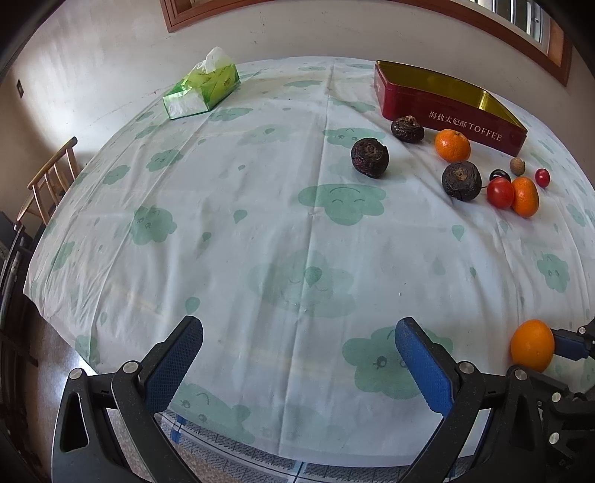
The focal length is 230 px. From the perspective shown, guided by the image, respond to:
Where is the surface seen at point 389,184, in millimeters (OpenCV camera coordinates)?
(79, -59, 182)

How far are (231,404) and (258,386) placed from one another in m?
0.021

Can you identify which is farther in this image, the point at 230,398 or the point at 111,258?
the point at 111,258

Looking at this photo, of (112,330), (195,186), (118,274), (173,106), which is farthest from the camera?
(173,106)

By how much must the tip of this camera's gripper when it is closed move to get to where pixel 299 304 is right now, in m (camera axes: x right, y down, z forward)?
(0.001, -0.002, 0.007)

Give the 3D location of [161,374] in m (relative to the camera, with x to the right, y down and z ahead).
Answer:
(-0.052, 0.046, 0.066)

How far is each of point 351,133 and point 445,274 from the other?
0.595 feet

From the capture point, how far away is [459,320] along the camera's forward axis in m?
0.118

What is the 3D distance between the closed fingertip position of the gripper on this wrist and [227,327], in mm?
47

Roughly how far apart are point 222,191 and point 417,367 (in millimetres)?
198

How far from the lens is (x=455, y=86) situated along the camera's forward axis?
0.888ft

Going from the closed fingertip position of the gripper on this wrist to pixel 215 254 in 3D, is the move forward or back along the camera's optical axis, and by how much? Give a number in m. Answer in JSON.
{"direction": "forward", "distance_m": 0.031}

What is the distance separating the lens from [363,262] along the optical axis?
148mm

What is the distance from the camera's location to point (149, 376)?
0.194 feet

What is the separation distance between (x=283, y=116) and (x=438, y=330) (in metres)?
0.287

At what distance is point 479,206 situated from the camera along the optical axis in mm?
162

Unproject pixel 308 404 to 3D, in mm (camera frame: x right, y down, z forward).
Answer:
(5, 85, 107)

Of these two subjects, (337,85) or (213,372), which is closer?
(213,372)

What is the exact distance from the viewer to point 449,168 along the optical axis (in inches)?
6.52

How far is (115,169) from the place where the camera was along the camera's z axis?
267mm

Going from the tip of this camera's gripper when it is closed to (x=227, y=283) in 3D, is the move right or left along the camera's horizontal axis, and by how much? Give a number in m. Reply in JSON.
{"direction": "left", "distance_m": 0.048}

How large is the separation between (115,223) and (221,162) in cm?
14.1

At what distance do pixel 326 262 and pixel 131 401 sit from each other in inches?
5.21

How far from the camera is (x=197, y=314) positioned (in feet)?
0.456

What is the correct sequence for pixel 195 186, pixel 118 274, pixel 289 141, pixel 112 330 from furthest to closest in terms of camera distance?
pixel 289 141
pixel 195 186
pixel 118 274
pixel 112 330

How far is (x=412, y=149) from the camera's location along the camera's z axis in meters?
0.207

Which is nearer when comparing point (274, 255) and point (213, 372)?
point (213, 372)
